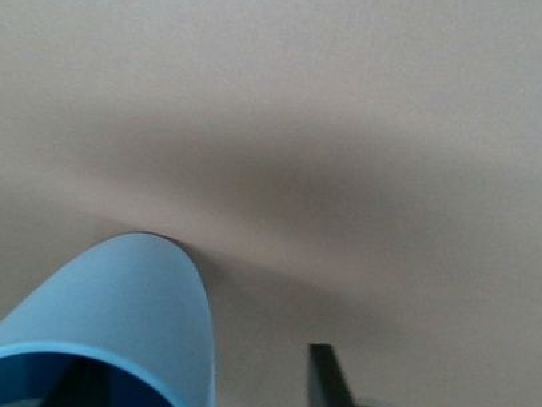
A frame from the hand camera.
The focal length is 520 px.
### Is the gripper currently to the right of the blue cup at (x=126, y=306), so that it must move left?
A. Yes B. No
A. Yes

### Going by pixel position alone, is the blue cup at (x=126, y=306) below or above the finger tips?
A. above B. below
A. above

